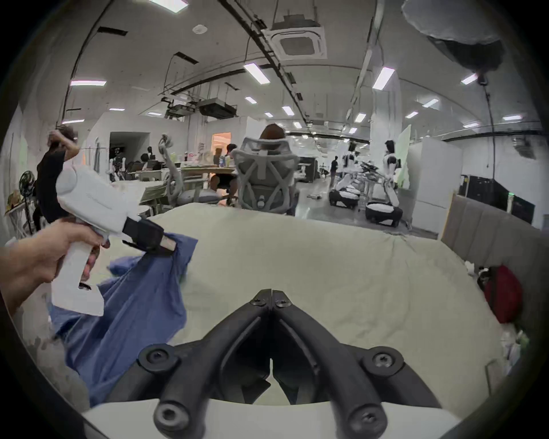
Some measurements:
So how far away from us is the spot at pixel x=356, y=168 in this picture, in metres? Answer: 3.117 metres
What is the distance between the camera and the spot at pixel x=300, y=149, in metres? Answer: 7.054 metres
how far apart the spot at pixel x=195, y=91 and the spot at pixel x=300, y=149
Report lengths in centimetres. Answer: 562.5 centimetres
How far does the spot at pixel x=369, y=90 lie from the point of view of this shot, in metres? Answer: 4.261 metres
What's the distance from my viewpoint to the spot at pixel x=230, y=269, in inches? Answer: 19.1 inches
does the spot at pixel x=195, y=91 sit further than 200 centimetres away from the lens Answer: Yes
